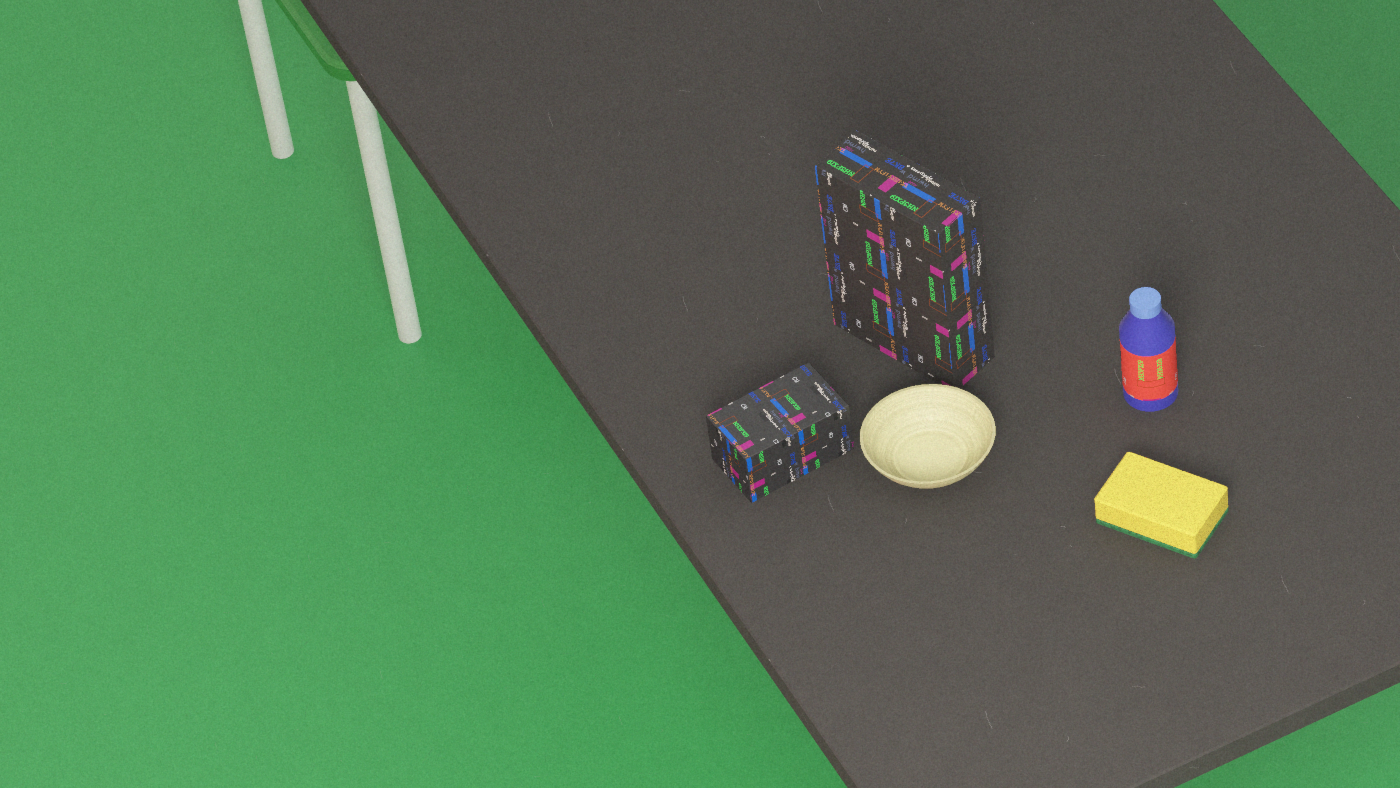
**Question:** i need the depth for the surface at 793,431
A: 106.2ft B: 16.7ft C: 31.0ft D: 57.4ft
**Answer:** B

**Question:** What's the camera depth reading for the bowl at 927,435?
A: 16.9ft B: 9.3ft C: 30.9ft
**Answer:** A

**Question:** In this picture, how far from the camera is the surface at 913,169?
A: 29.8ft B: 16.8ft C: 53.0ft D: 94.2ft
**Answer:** B

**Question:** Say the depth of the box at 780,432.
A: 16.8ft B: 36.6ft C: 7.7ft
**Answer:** A

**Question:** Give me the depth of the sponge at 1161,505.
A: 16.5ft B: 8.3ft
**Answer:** A

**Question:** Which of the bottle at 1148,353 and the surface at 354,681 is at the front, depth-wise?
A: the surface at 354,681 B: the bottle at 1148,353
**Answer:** B

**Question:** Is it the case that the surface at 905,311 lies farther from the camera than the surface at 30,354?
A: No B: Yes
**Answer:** A

